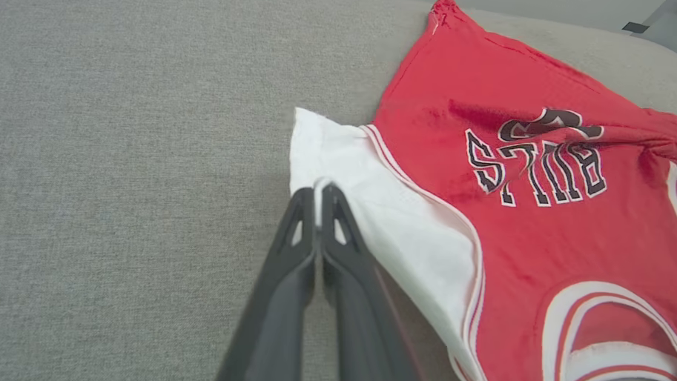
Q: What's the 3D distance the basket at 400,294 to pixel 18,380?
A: No basket in view, so I can't say.
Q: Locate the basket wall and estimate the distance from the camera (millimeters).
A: I'd need a view that shows the basket wall, and this one doesn't.
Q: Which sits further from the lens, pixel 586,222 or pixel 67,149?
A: Farther: pixel 586,222
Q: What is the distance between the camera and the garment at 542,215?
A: Somewhere near 288 millimeters.
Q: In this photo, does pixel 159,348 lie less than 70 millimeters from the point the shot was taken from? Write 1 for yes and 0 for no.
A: 0
